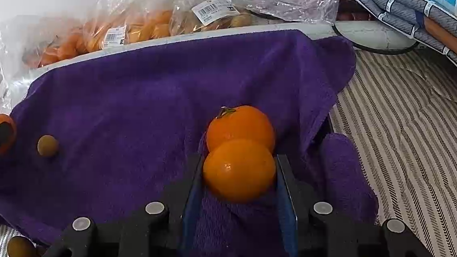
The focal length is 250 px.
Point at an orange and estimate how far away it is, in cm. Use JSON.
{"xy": [239, 170], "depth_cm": 9.8}
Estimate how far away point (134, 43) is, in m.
0.283
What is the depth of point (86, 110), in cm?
23.7
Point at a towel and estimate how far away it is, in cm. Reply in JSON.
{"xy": [126, 117], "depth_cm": 21.6}
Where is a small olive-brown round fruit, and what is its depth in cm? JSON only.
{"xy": [48, 145], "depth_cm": 18.5}
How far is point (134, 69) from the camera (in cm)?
25.3
